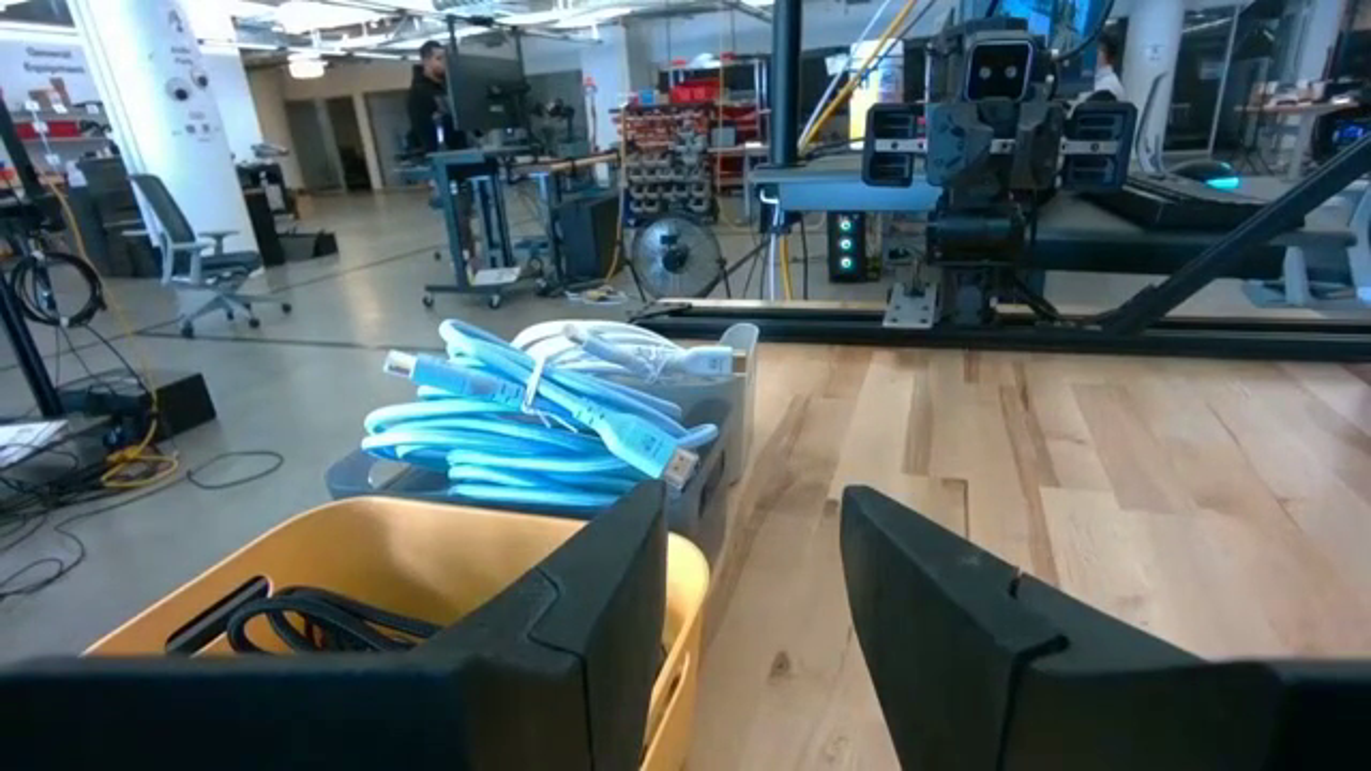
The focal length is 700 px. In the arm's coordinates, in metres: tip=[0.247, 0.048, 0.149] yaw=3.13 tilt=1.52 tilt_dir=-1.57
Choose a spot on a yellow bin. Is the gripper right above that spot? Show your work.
Yellow bin: at (420, 557)
Where the gripper would land: below the image
Offset right in the image ≈ -0.154 m
Offset up in the image ≈ 0.183 m
Image right, in the arm's axes = (cos(yaw), sin(yaw)) = (cos(3.13), sin(3.13)) = (-1.000, 0.012)
Image up, in the arm's axes = (-sin(yaw), cos(yaw)) = (-0.012, -1.000)
Move = offset right · image right + offset up · image up = -0.154 · (-1.000, 0.012) + 0.183 · (-0.012, -1.000) = (0.152, -0.185) m
Goal = tip + move = (0.247, 0.048) + (0.152, -0.185) = (0.399, -0.137) m
Distance to move = √(0.152² + (-0.185)²) = 0.239 m
Lined up (within 0.02 m)? 0.239 ≥ 0.02, so no
